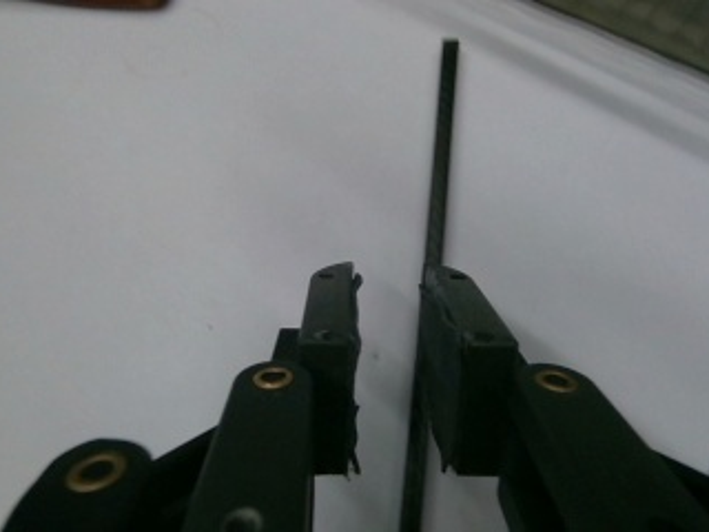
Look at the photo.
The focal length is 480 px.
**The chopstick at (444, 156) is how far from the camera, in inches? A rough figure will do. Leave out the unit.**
6

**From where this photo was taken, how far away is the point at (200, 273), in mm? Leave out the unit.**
142

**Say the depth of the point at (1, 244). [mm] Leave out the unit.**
151

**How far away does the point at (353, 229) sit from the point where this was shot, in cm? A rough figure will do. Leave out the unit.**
14

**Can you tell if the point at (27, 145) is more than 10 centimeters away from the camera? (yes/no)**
yes

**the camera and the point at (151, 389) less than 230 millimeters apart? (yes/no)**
yes

